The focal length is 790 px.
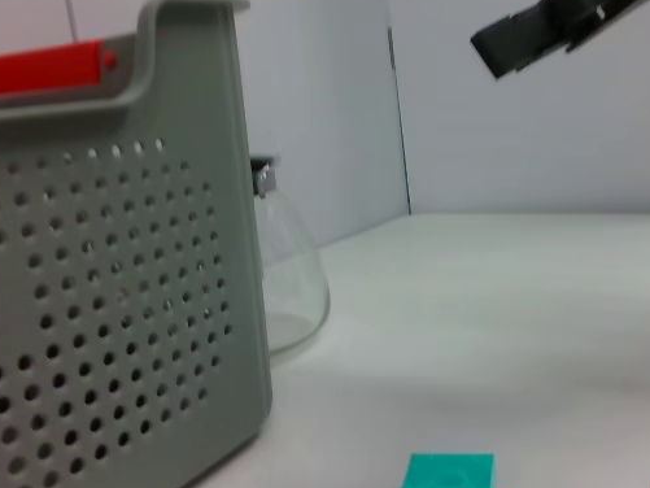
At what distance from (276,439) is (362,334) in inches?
5.57

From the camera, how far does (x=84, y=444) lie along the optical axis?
10.76 inches

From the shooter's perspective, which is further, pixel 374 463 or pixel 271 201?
pixel 271 201

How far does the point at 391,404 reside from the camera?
1.255 feet

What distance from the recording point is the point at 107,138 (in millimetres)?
277

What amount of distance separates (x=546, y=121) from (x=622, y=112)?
0.07 meters

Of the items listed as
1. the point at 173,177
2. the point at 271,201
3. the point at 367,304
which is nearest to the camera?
the point at 173,177

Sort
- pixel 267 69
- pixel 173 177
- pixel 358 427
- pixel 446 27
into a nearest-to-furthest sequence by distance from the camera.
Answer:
pixel 173 177 < pixel 358 427 < pixel 267 69 < pixel 446 27

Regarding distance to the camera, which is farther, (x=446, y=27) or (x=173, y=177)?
(x=446, y=27)

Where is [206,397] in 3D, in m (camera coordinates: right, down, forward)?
(-0.048, 0.062, 0.322)

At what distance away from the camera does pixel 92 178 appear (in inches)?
10.75

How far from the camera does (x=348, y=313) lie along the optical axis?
540 millimetres

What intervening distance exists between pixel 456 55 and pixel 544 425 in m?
0.53

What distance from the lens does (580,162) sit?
0.76 metres

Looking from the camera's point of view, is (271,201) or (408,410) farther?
(271,201)

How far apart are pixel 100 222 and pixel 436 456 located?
0.493 ft

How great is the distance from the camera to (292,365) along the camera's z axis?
45.4 centimetres

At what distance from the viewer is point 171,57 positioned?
0.29 m

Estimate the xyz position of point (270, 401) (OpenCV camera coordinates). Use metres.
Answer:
(-0.025, 0.072, 0.363)

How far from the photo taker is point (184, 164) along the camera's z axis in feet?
1.01

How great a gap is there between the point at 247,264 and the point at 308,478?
3.62 inches

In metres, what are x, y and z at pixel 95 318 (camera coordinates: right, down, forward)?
(-0.079, 0.026, 0.276)

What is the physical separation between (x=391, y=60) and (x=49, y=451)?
65.5 centimetres
